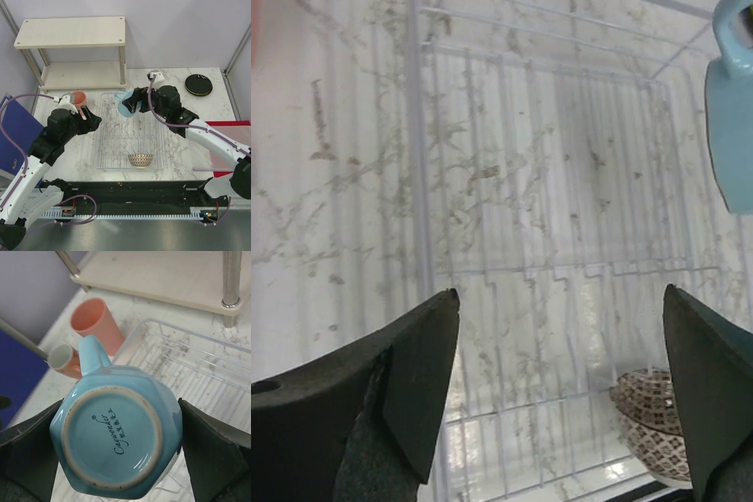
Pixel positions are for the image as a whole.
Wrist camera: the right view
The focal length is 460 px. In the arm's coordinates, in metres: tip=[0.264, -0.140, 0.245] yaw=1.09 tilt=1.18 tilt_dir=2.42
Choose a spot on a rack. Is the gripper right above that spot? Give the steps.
Rack: pixel (535, 194)
Going straight down, the gripper lands at: (408, 330)
Error right in the picture ≈ 0.103 m
Error up in the picture ≈ 0.123 m
Picture right, in the arm's axes = (cos(yaw), sin(yaw)) = (cos(1.09), sin(1.09)) = (0.462, 0.887)
Picture up, in the arm's axes = (-sin(yaw), cos(yaw)) = (-0.887, 0.462)
Move = error right * picture right + error up * picture up = 0.103 * (0.462, 0.887) + 0.123 * (-0.887, 0.462) = (-0.062, 0.148) m
Goal = tip + move = (0.264, -0.140) + (-0.062, 0.148) = (0.202, 0.008) m
Distance to move = sqrt((-0.062)^2 + 0.148^2) = 0.160 m
Lined up (within 0.02 m)? 0.160 >= 0.02, so no
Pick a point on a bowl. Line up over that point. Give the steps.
Bowl: pixel (659, 418)
Going straight down, the gripper lands at: (408, 330)
Error right in the picture ≈ 0.168 m
Error up in the picture ≈ -0.066 m
Picture right, in the arm's axes = (cos(yaw), sin(yaw)) = (cos(1.09), sin(1.09)) = (0.462, 0.887)
Picture up, in the arm's axes = (-sin(yaw), cos(yaw)) = (-0.887, 0.462)
Move = error right * picture right + error up * picture up = 0.168 * (0.462, 0.887) + (-0.066) * (-0.887, 0.462) = (0.136, 0.119) m
Goal = tip + move = (0.264, -0.140) + (0.136, 0.119) = (0.400, -0.021) m
Distance to move = sqrt(0.136^2 + 0.119^2) = 0.181 m
Already lined up (within 0.02 m)? 0.181 >= 0.02, so no
